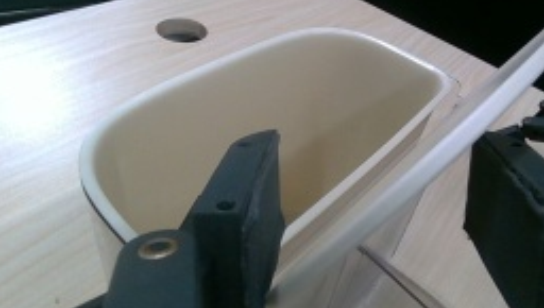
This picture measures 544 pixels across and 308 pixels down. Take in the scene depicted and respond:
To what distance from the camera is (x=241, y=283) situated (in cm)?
7.7

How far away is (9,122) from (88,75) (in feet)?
0.246

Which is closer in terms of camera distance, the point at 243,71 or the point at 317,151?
the point at 243,71

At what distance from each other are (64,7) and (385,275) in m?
0.948

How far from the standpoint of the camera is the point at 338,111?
0.791 ft

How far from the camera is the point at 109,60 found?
1.378 ft

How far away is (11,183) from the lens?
0.308 metres

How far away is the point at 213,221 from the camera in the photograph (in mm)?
75

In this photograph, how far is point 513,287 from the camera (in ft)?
0.257

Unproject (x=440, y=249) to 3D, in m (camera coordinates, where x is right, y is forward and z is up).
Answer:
(0.118, 0.311, -0.067)

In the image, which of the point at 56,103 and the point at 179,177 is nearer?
the point at 179,177

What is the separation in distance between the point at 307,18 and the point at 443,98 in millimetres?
365

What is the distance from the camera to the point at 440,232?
322mm

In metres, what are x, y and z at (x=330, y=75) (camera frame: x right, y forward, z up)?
(0.030, 0.232, 0.040)

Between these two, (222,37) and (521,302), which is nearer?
(521,302)

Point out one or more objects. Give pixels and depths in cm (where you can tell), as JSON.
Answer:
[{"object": "thin cream lid", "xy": [519, 69]}, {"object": "cream inner tub", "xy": [304, 107], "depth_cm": 23.6}]

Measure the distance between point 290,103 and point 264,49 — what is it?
0.115ft

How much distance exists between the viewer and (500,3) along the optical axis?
32.31 inches
